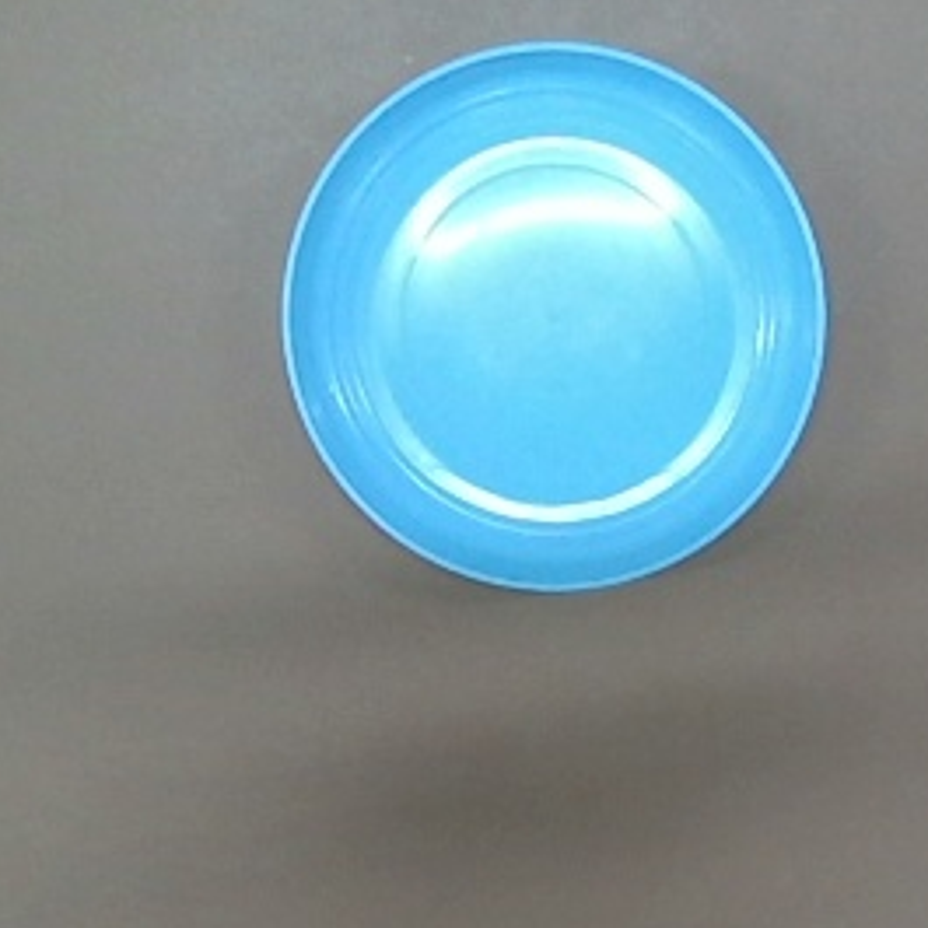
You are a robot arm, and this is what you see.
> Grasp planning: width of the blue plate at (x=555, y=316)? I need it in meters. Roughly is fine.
about 0.20 meters
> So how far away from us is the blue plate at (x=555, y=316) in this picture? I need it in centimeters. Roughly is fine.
about 51 centimeters
